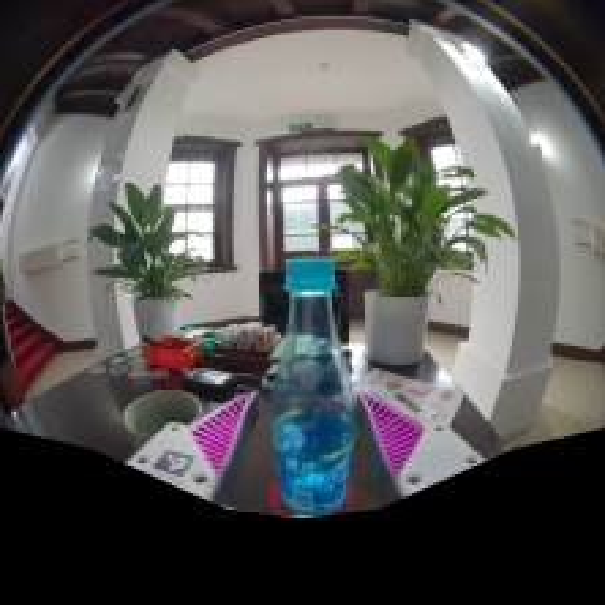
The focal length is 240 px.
Q: Which lies at a shorter distance from the camera: the pale green cup at column 162, row 412 or the surface at column 431, row 456?
A: the surface at column 431, row 456
Q: Range to the surface at column 306, row 366? No need to be exact.
A: 4 inches
Q: the depth at the surface at column 273, row 216? No need to be exact.
A: 141 inches
